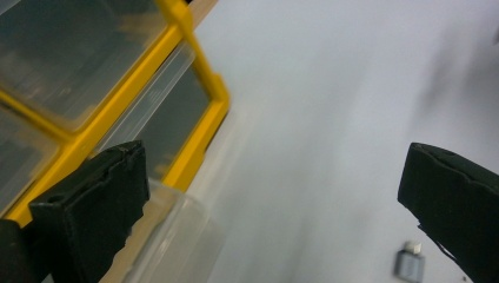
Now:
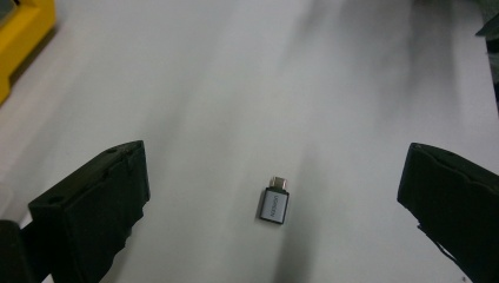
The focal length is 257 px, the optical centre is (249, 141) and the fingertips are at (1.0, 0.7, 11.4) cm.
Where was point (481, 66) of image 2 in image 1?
out of view
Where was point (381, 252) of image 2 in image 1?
out of view
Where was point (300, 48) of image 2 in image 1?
[425, 119]
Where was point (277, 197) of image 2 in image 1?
[410, 260]
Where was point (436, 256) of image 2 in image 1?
out of view
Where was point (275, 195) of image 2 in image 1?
[408, 258]
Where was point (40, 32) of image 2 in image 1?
[221, 117]
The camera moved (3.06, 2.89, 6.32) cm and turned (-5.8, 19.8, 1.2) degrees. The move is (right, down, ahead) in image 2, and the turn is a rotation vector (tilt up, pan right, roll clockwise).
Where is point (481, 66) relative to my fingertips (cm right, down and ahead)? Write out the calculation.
In image 1: out of view, so can't triangulate
Estimated depth ≈ 20.3 cm
Right of the camera ≈ 18.6 cm
Down from the camera ≈ -6.0 cm
Offset = (right, down, depth) - fingertips = (18.6, -6.0, 20.3) - (1.0, 0.7, 11.4) = (17.6, -6.7, 8.9) cm
Between the fingers? no
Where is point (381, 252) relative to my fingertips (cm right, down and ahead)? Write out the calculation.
In image 1: out of view, so can't triangulate
Estimated depth ≈ 14.4 cm
Right of the camera = (x - centre x) * depth / focal length = (381 - 249) * 14.4 / 257 = 7.4 cm
Down from the camera = (y - centre y) * depth / focal length = (252 - 141) * 14.4 / 257 = 6.2 cm
Offset = (right, down, depth) - fingertips = (7.4, 6.2, 14.4) - (1.0, 0.7, 11.4) = (6.4, 5.5, 3.0) cm
Between the fingers? no
